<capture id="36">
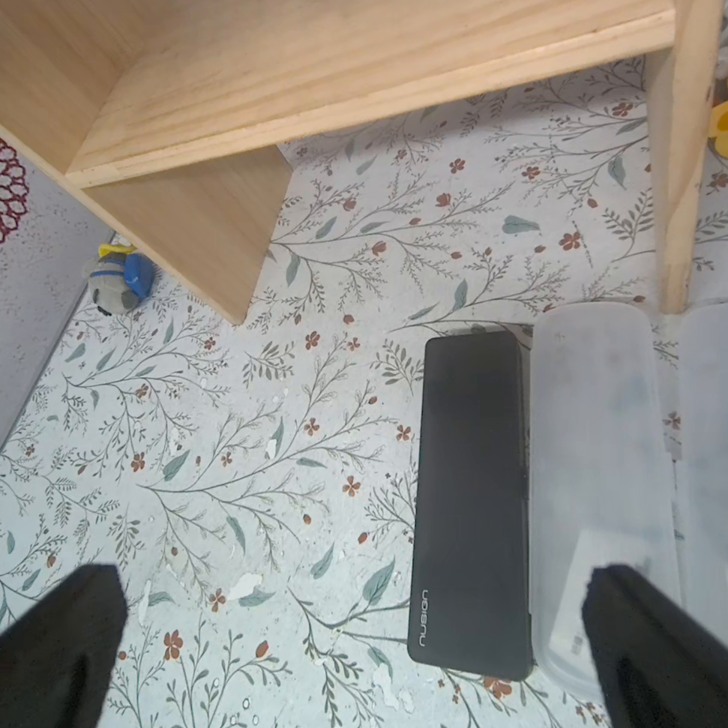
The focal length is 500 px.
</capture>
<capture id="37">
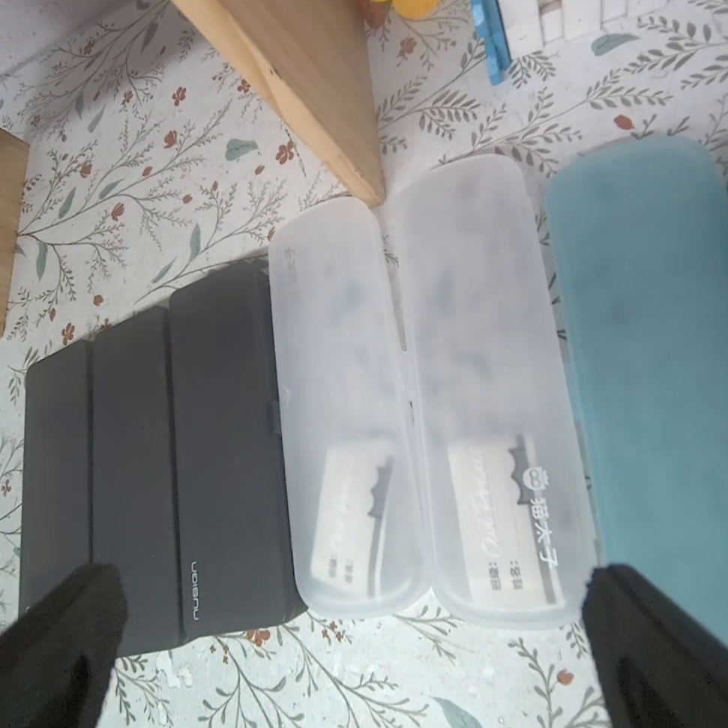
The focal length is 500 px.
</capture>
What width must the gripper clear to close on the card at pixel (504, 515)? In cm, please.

4.1 centimeters or so.

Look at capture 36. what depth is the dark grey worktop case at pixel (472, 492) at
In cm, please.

Approximately 32.4 centimeters.

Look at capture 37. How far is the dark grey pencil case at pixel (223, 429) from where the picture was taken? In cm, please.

That's 31.3 centimeters.

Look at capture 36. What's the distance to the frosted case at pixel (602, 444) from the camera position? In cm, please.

Roughly 31.6 centimeters.

